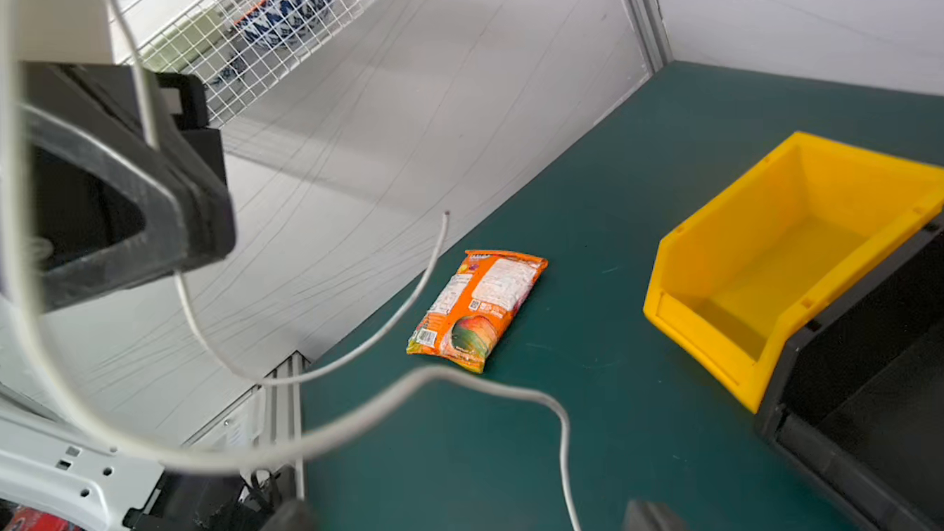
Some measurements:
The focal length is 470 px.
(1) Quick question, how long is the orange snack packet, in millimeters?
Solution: ~151 millimetres
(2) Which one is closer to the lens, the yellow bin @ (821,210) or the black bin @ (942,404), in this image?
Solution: the black bin
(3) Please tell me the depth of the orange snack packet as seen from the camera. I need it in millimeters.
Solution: ~549 millimetres
